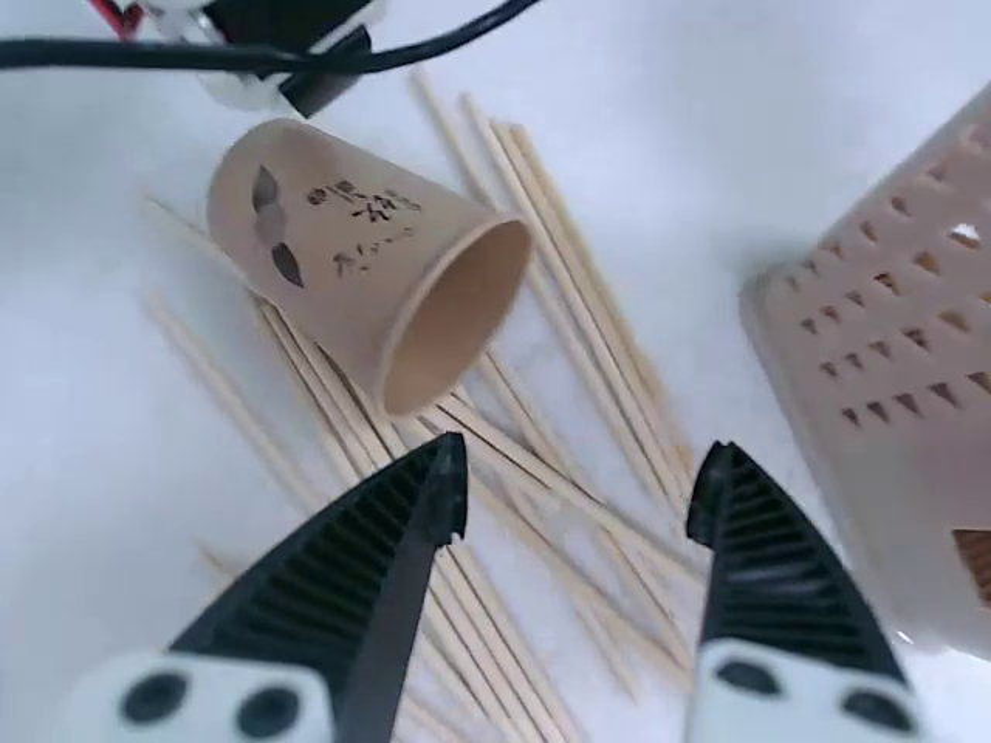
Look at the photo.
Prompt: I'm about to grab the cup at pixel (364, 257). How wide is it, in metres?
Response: 0.055 metres.

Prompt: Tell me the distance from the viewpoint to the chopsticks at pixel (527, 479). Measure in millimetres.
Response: 247 millimetres.

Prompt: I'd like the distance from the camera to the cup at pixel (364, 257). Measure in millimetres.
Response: 178 millimetres.

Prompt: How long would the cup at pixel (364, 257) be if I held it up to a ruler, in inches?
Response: 3.9 inches.

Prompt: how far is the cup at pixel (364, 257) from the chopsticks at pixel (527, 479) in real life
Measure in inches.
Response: 4.1 inches.

